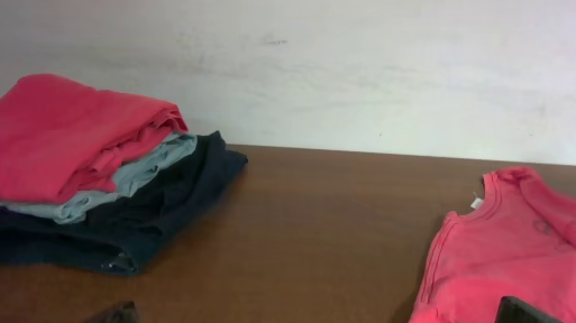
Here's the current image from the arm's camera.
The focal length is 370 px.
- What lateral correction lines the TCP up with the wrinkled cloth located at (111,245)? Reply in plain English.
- Around 19.5 cm to the left.
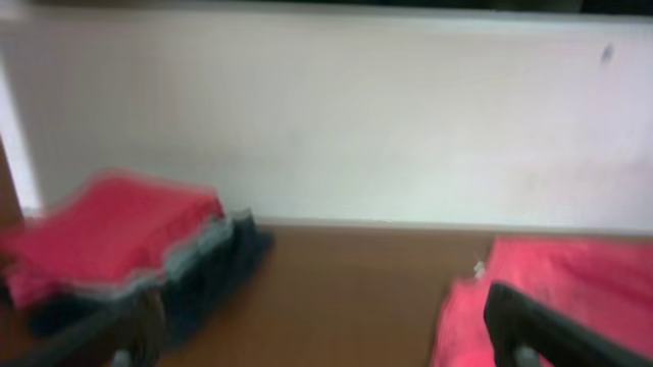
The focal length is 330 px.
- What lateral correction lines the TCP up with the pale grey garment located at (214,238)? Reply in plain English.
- Around 16.5 cm to the left.
